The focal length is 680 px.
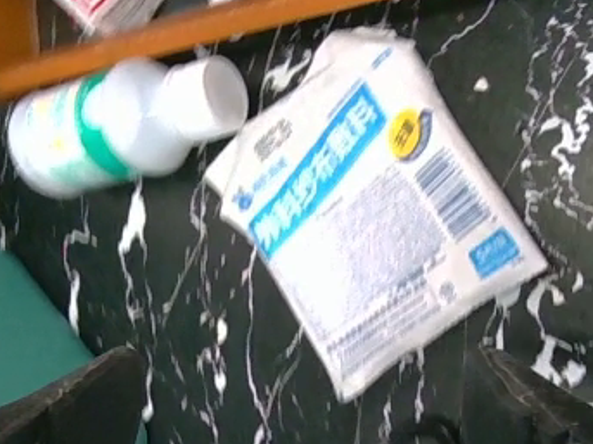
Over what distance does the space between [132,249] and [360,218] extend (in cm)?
12.7

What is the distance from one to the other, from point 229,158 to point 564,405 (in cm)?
19.4

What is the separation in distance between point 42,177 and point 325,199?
127 millimetres

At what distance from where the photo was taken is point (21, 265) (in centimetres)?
35.5

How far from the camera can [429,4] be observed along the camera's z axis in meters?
0.249

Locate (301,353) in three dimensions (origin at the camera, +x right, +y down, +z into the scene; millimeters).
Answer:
(2, 53, 273)

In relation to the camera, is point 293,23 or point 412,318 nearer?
point 412,318

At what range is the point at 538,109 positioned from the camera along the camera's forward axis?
22.7 cm

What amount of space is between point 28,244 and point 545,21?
26.8 cm

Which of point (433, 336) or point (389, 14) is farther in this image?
point (389, 14)

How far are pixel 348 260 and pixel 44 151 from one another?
0.135 meters

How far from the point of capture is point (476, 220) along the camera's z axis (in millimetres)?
220

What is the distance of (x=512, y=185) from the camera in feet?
0.758

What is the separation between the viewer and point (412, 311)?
23.1 cm

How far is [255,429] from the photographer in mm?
284

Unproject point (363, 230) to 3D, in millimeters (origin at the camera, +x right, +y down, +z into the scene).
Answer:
(24, 3, 243)

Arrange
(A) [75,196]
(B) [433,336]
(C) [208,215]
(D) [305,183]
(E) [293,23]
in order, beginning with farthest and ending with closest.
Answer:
(A) [75,196]
(C) [208,215]
(E) [293,23]
(D) [305,183]
(B) [433,336]

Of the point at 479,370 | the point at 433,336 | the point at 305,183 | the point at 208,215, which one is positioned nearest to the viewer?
the point at 479,370

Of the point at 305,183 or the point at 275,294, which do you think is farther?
the point at 275,294

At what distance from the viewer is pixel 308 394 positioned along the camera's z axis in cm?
27.1

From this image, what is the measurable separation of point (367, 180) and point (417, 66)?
1.65 inches

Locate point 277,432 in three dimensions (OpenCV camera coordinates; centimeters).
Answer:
(-0.8, 8.8, 27.8)

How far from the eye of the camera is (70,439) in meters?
0.104
